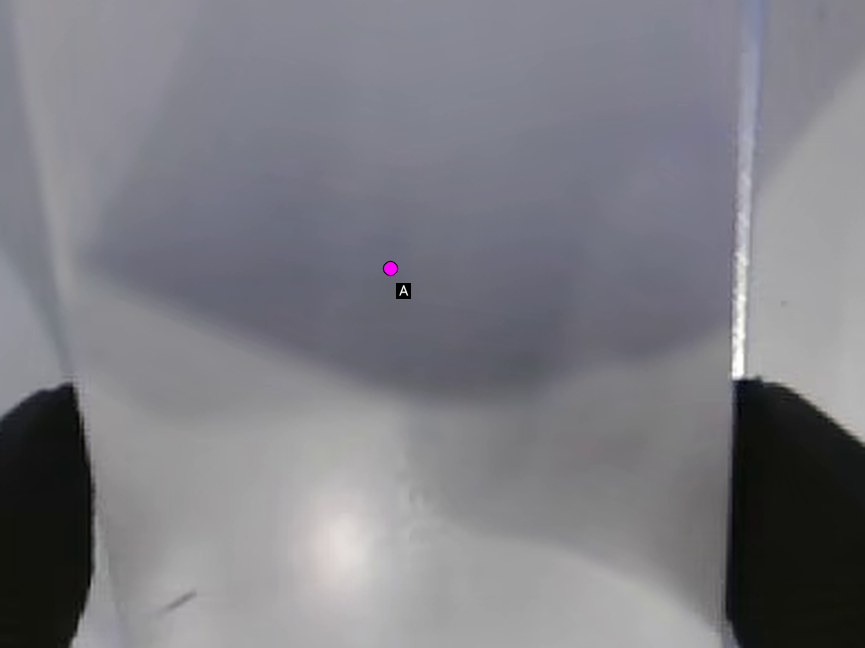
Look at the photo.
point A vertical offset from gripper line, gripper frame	2.8 cm up
